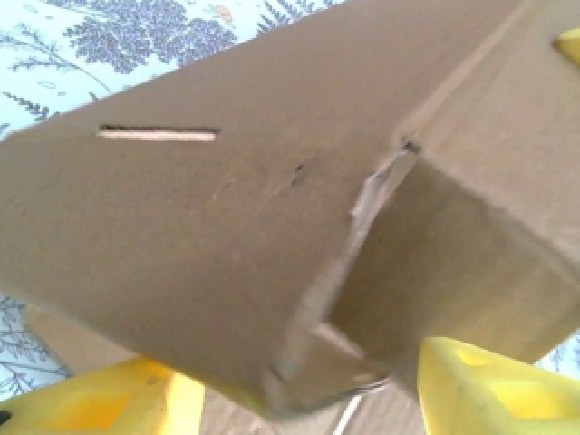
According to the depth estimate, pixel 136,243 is 97 millimeters from the camera.
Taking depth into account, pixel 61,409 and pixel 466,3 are 193 millimeters apart.
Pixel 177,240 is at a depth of 93 millimeters.
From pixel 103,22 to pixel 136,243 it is 250 millimeters.
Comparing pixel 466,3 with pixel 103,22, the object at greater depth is pixel 103,22.
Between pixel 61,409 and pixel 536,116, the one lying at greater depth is pixel 536,116.
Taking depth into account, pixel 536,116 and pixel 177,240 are 97 millimeters apart.
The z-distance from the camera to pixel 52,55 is 260 millimeters.
